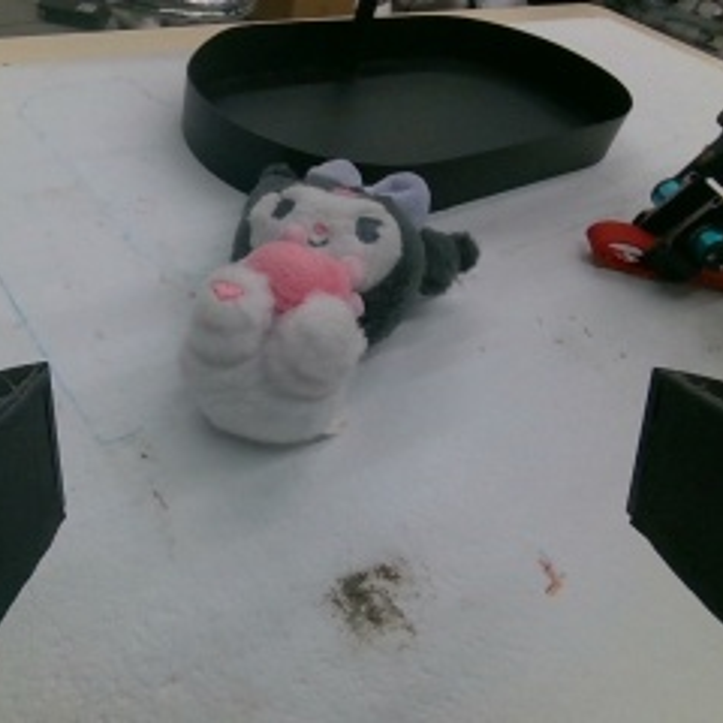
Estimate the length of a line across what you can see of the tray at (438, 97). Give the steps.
Physical size ≈ 24.4 cm
Opposite edges: (188, 85), (616, 131)
Size in pixels = √((616 − 188)² + (131 − 85)²) = 430 px
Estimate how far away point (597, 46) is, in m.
0.574
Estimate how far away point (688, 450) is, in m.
0.080
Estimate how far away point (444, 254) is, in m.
0.246
